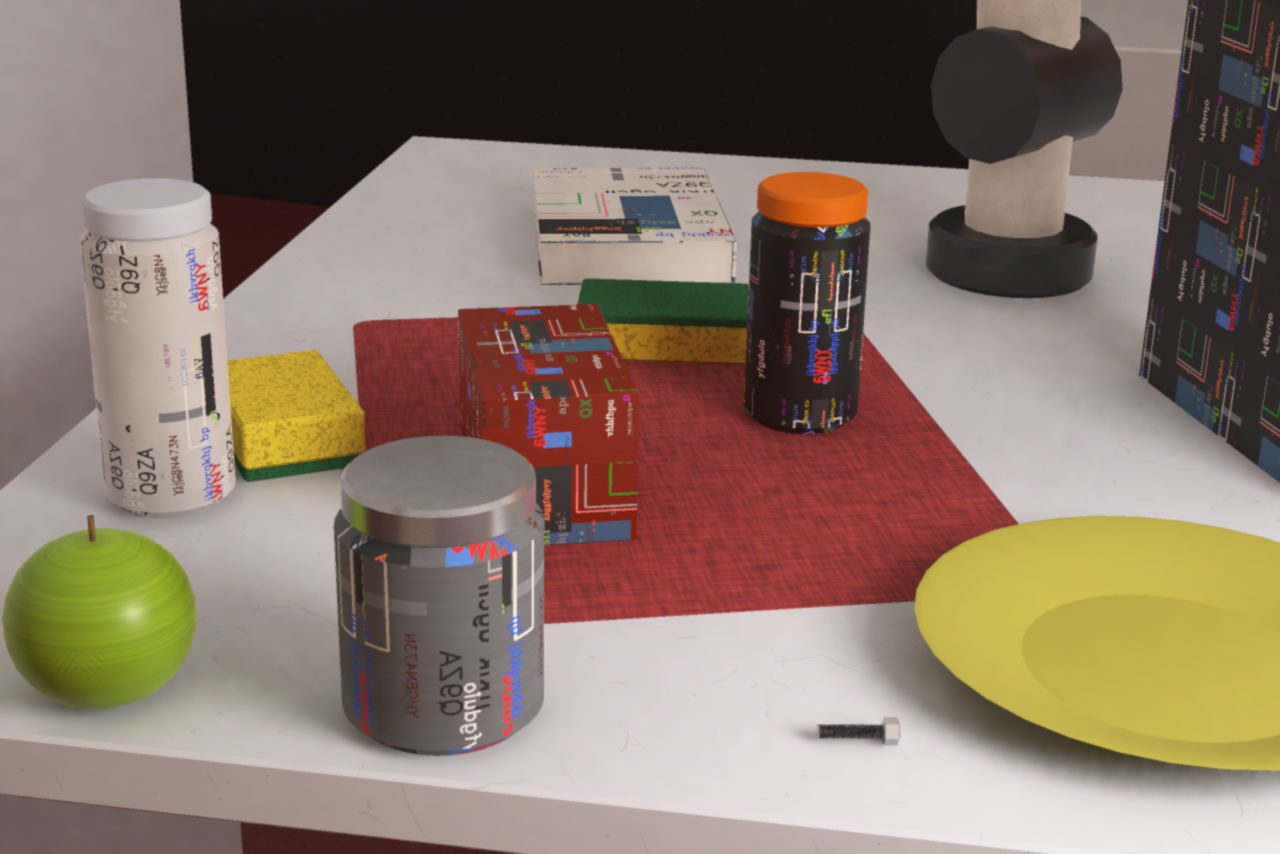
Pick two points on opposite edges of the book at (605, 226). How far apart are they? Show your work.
True size ≈ 13.0 cm
Edge pixels: (535, 226), (729, 226)
Size in the image = 729 - 535 = 194 px
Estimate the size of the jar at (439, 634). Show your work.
True size ≈ 12.1 cm
Edge pixels: (439, 436), (439, 755)
Size in the image = 755 - 436 = 319 px
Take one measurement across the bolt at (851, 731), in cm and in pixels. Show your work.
True size ≈ 3.1 cm
Edge pixels: (817, 731), (899, 731)
Size in the image = 899 - 817 = 82 px
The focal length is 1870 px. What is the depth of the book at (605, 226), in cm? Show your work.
Distance from the camera = focal length · true size / size in the image = 1870 · 13.0 / 194 = 125.3 cm
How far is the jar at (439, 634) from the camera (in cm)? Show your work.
Distance from the camera = focal length · true size / size in the image = 1870 · 12.1 / 319 = 70.9 cm
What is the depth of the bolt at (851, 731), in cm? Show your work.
Distance from the camera = focal length · true size / size in the image = 1870 · 3.1 / 82 = 70.7 cm
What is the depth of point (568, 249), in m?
1.221
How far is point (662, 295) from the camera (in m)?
1.117
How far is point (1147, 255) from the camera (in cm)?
131.5
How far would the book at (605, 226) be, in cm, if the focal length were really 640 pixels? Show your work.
Distance from the camera = focal length · true size / size in the image = 640 · 13.0 / 194 = 42.9 cm
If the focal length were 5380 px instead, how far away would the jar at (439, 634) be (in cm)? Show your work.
Distance from the camera = focal length · true size / size in the image = 5380 · 12.1 / 319 = 204.1 cm
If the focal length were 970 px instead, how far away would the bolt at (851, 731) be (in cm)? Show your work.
Distance from the camera = focal length · true size / size in the image = 970 · 3.1 / 82 = 36.7 cm
